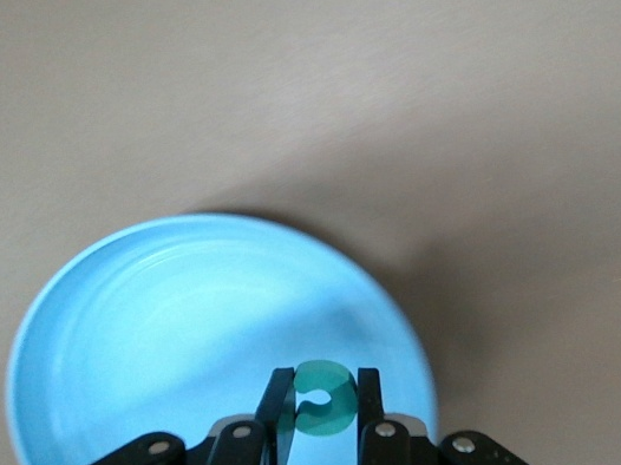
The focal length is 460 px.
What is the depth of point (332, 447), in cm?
23.3
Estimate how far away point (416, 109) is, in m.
0.211
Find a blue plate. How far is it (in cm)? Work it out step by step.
Location: (162, 332)
Opposite edges: (8, 368), (399, 311)
Span in the image = sqrt((399 - 8)^2 + (368 - 311)^2) = 395 px
Physical span ≈ 18.2 cm
Distance from the camera = focal length * physical span / span in the image = 460 * 18.2 / 395 = 21.2 cm
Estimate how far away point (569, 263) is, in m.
0.221
